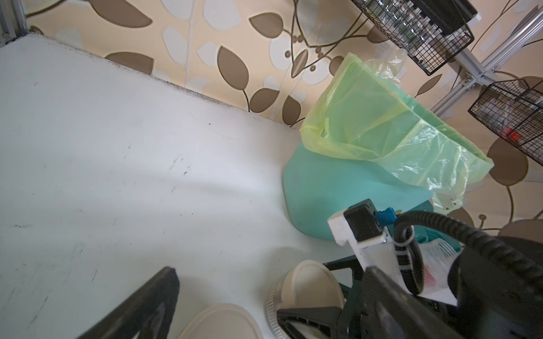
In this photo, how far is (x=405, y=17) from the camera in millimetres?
370

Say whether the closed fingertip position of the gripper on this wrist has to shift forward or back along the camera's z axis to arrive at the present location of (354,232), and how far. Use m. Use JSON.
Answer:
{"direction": "forward", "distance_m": 0.108}

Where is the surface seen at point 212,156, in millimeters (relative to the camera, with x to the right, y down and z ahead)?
(-121, -23, 390)

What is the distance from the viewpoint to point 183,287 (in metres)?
0.23

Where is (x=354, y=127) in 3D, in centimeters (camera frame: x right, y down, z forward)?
(11.0, -5.1, 24.9)

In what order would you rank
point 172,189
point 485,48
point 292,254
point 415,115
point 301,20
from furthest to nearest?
point 485,48
point 301,20
point 292,254
point 172,189
point 415,115

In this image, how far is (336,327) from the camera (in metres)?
0.18

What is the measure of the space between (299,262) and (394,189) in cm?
18.8

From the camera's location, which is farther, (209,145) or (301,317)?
(209,145)

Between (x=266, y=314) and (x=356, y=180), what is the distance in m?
0.21

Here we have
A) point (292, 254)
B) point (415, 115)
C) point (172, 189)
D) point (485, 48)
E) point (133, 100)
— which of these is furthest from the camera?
point (485, 48)

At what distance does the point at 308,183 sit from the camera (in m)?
0.34

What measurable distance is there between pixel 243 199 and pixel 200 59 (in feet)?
1.21

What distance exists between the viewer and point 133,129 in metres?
0.34

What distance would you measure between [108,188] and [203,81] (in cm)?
36.9

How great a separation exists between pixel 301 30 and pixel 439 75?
536 millimetres

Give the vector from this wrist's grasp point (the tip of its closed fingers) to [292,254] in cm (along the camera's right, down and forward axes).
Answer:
(3.8, 9.1, 23.9)

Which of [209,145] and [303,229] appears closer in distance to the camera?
[303,229]

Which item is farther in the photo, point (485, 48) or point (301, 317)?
point (485, 48)

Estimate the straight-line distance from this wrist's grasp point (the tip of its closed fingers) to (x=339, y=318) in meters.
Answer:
0.14

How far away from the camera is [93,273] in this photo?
20.3 centimetres

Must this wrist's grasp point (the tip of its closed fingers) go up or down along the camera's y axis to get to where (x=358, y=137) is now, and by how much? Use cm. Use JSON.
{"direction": "up", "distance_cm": 8.9}

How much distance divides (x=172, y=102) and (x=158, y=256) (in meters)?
0.33

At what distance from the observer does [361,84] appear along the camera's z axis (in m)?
0.25

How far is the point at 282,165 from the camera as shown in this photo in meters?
0.48

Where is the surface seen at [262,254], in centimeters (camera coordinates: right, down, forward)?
(-1.3, 13.0, 30.7)

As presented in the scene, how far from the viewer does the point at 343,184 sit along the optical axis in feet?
0.91
